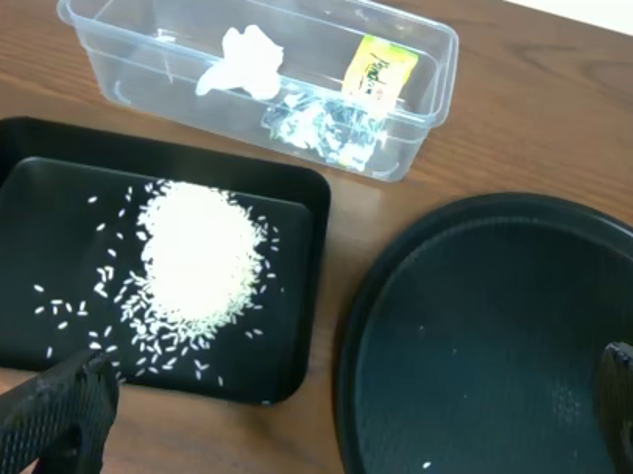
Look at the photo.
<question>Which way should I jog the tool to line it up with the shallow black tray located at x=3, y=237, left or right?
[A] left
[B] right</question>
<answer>[A] left</answer>
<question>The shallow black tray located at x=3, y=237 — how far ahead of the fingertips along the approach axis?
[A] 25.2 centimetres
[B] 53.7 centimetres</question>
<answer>[A] 25.2 centimetres</answer>
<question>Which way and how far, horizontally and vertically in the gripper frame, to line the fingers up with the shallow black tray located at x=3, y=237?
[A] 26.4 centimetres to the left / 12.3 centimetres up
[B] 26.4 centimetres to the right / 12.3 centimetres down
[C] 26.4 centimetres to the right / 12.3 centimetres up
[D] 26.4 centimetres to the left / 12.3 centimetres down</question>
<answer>[D] 26.4 centimetres to the left / 12.3 centimetres down</answer>
